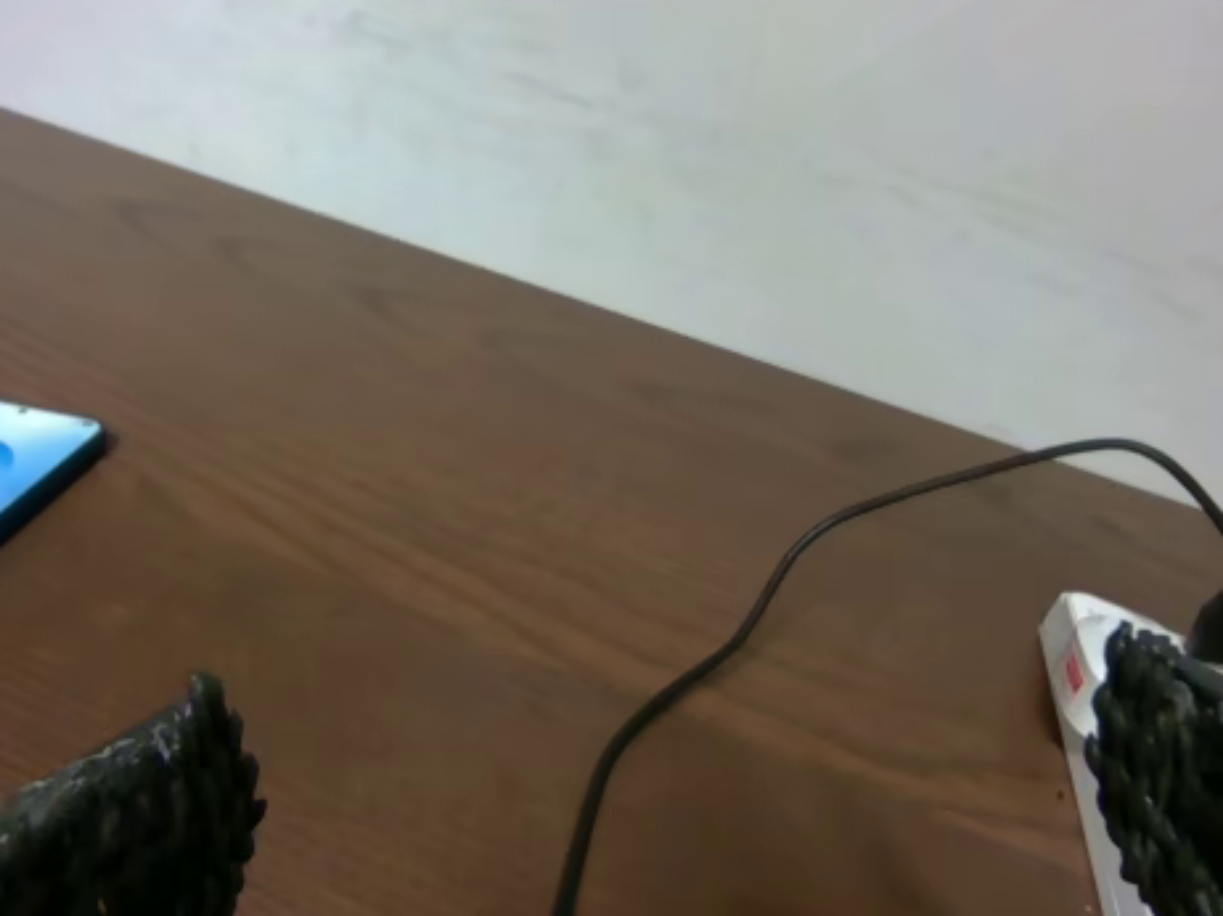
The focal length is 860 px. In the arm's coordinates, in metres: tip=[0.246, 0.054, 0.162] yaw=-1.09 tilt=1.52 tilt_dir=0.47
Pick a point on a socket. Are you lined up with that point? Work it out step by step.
Socket: pixel (1065, 649)
Spot straight below the gripper: below the picture
Offset right in the picture ≈ 0.209 m
Offset up in the picture ≈ 0.208 m
Picture right, in the arm's axes = (cos(yaw), sin(yaw)) = (cos(-1.09), sin(-1.09)) = (0.462, -0.887)
Picture up, in the arm's axes = (-sin(yaw), cos(yaw)) = (0.887, 0.462)
Move = offset right × picture right + offset up × picture up = 0.209 × (0.462, -0.887) + 0.208 × (0.887, 0.462) = (0.281, -0.089) m
New position = tip + move = (0.246, 0.054) + (0.281, -0.089) = (0.527, -0.035) m
Distance to move = √(0.281² + (-0.089)²) = 0.295 m
Lined up (within 0.02 m)? 0.295 ≥ 0.02, so no
